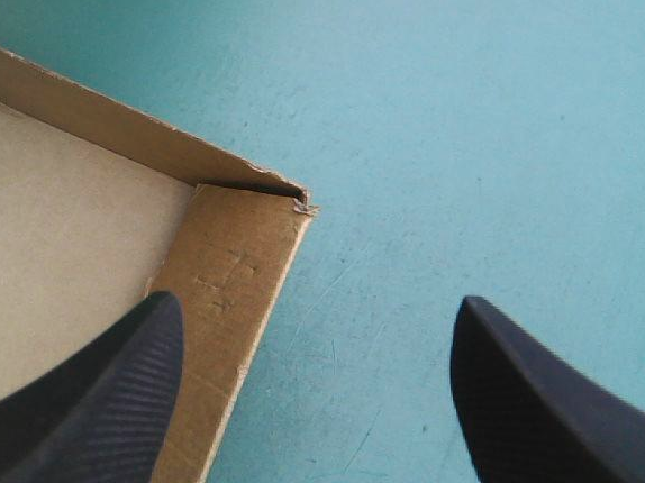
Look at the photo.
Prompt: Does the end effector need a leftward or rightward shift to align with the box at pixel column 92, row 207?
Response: left

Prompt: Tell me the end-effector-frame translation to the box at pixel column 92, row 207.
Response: Left: 13.4 centimetres / down: 5.7 centimetres / forward: 20.7 centimetres.

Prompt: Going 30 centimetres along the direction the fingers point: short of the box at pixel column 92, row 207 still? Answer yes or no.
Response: No.

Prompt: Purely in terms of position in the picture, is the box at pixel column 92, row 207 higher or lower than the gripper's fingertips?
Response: Higher.

